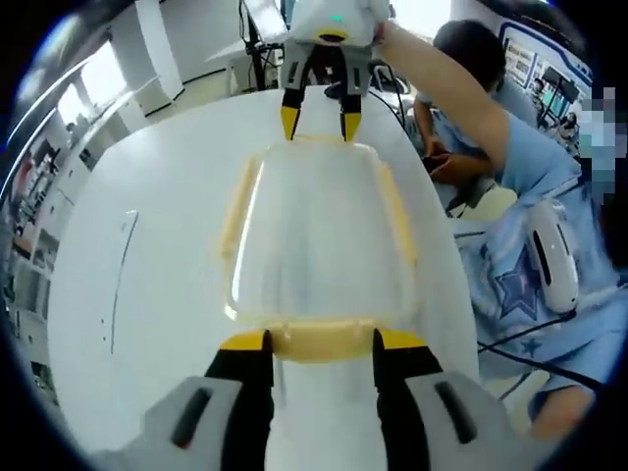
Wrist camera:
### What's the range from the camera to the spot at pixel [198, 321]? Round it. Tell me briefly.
The spot at pixel [198, 321] sits about 21 centimeters away.

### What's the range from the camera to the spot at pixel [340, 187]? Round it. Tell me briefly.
The spot at pixel [340, 187] sits about 24 centimeters away.

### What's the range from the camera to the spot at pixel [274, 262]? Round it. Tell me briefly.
The spot at pixel [274, 262] sits about 23 centimeters away.

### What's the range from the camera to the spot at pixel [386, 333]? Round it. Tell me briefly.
The spot at pixel [386, 333] sits about 9 centimeters away.

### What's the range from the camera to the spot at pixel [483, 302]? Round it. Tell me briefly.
The spot at pixel [483, 302] sits about 28 centimeters away.

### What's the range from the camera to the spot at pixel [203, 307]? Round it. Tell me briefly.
The spot at pixel [203, 307] sits about 22 centimeters away.

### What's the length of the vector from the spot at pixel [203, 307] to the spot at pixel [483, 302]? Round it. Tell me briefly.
Best guess: 46 centimeters.

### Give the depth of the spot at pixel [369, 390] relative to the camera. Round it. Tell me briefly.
18 centimeters from the camera.

